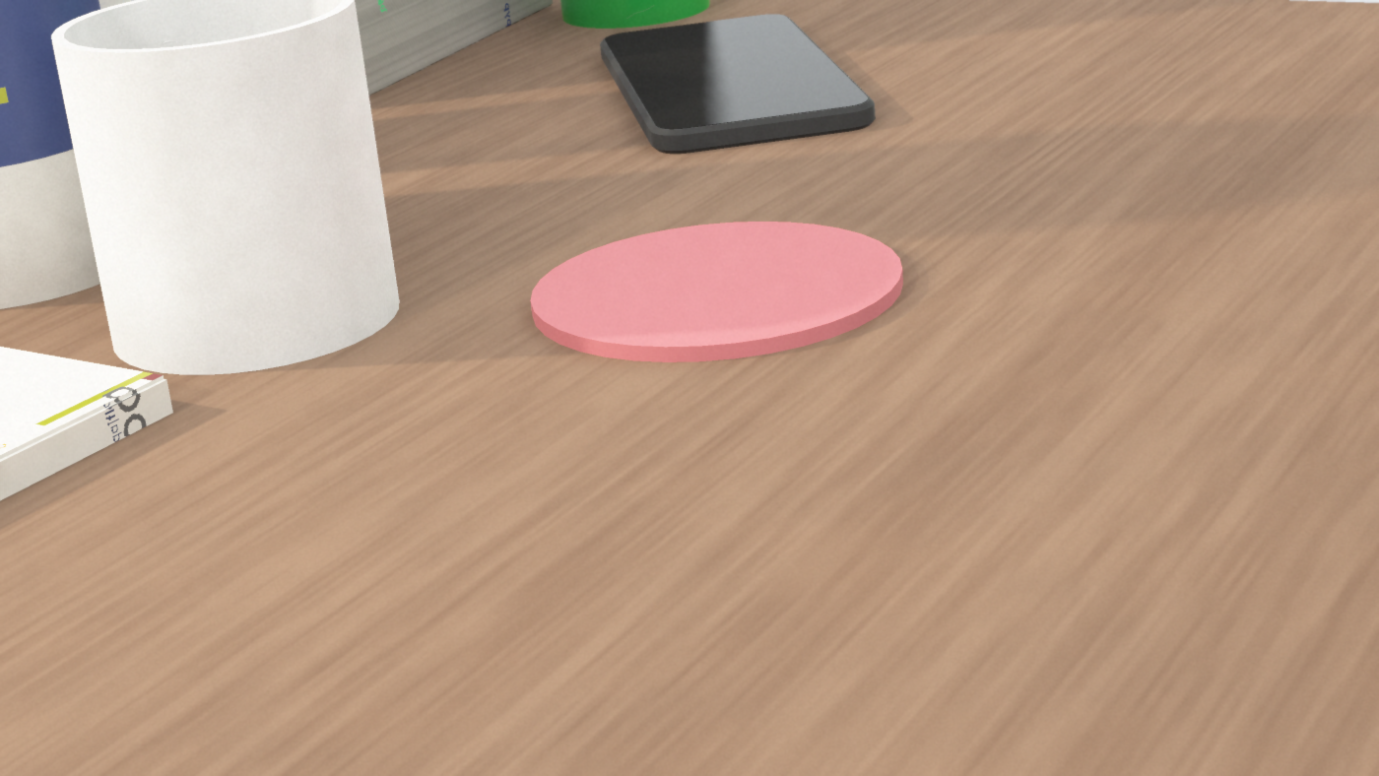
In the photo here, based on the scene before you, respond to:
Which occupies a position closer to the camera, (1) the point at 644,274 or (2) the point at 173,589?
(2) the point at 173,589

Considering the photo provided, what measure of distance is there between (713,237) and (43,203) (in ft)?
0.61

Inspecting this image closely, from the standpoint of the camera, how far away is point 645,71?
789mm

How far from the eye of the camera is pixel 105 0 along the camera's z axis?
28.31 inches

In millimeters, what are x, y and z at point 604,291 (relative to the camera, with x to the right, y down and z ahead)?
(-22, -25, 585)

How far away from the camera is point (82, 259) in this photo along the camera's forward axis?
63.8 cm

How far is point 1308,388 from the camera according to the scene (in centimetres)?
49.3

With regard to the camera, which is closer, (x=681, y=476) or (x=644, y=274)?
(x=681, y=476)

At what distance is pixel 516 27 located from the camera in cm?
91.5

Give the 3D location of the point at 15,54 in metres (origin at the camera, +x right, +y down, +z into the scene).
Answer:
(-0.183, -0.091, 0.612)

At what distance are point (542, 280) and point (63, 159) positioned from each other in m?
0.14

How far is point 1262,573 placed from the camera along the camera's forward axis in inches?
16.32

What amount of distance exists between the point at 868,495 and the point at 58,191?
0.28 metres

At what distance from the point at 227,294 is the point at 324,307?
0.082 ft

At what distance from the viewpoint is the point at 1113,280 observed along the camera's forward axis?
569mm

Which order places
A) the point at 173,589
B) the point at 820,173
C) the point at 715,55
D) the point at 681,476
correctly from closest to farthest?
the point at 173,589
the point at 681,476
the point at 820,173
the point at 715,55

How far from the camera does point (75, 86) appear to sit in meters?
0.55
